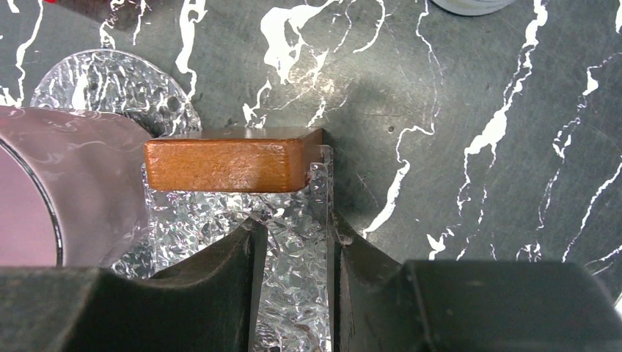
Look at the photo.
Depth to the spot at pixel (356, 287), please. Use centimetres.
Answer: Maybe 6.8 centimetres.
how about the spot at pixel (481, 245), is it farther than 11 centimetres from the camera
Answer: yep
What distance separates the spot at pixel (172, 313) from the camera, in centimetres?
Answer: Estimated at 5.0 centimetres.
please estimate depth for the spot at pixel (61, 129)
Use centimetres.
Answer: Roughly 13.1 centimetres.
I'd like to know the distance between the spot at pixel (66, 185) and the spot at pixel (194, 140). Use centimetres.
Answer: Straight line: 5.2 centimetres.
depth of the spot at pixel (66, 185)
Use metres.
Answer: Depth: 0.116 metres.
